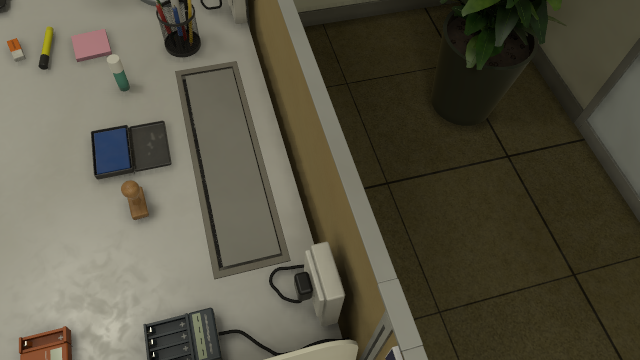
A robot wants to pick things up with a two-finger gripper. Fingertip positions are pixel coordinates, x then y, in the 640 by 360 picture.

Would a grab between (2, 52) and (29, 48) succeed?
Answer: Yes

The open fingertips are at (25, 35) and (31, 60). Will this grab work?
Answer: No

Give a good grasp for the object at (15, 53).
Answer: [[5, 54], [27, 47]]

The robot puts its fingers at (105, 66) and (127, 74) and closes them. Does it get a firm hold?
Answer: Yes

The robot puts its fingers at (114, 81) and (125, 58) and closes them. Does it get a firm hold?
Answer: Yes

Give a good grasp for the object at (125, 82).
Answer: [[106, 72], [128, 66]]

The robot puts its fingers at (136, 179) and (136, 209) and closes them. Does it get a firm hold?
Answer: Yes

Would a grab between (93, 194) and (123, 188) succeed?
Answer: No

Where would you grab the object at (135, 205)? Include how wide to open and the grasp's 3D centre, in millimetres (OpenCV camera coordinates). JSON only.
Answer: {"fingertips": [[118, 198], [147, 191]], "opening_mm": 51, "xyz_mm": [-338, 26, 934]}

